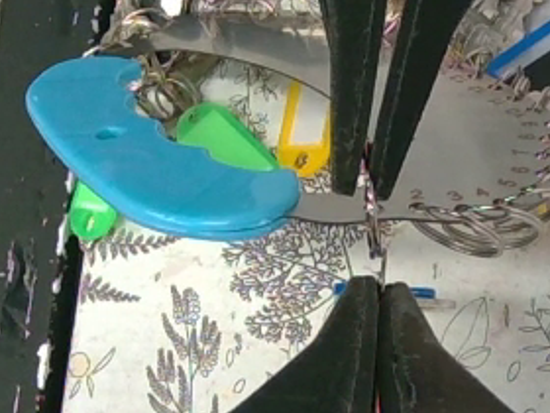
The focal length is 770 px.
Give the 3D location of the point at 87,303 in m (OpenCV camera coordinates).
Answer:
(-0.066, 0.035, 0.284)

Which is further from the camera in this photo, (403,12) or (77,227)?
(77,227)

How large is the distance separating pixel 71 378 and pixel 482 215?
0.171 metres

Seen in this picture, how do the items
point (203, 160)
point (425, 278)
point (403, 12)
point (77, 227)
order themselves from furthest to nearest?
point (77, 227), point (425, 278), point (203, 160), point (403, 12)

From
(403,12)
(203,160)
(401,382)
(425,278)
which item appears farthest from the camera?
(425,278)

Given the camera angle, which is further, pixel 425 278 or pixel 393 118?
pixel 425 278

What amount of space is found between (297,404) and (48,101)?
0.142 meters

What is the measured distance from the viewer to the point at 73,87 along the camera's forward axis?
213mm

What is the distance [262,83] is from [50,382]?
130mm

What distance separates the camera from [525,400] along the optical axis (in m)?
0.247

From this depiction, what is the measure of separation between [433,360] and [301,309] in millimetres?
168

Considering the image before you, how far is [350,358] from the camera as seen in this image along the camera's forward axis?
0.103 meters

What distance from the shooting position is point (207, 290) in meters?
0.277

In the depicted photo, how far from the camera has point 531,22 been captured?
0.273 meters

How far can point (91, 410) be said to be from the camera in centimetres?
27.6

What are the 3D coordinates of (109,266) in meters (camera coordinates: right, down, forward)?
(-0.058, 0.021, 0.286)

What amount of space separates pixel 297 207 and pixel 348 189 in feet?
0.090

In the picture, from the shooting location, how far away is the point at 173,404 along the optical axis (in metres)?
0.270

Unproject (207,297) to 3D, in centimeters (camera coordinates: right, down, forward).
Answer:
(-2.3, 3.2, 27.6)

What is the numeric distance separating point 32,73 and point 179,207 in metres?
0.169

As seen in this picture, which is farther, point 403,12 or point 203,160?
point 203,160

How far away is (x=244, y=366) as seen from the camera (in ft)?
0.880

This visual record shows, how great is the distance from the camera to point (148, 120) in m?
0.202
